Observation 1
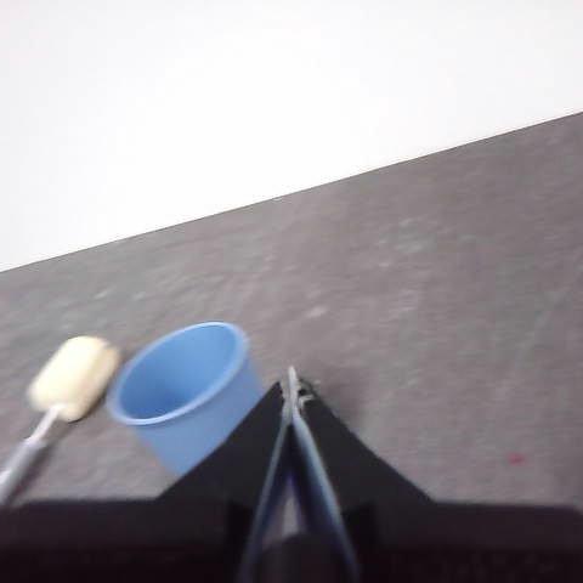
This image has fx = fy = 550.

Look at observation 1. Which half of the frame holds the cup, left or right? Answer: Left.
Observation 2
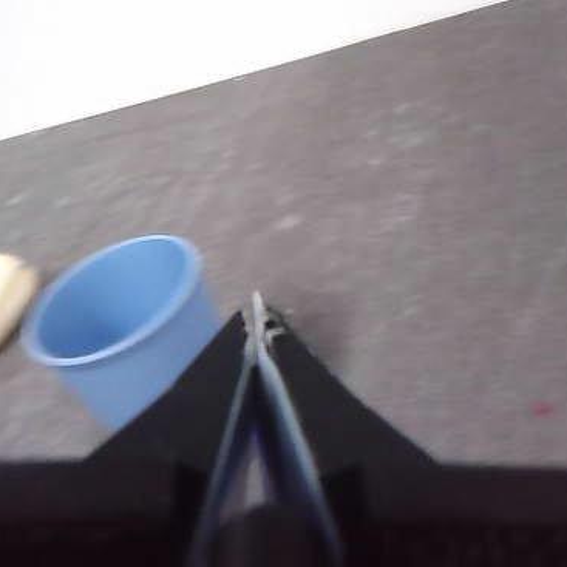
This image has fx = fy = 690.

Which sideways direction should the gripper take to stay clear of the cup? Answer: Right.
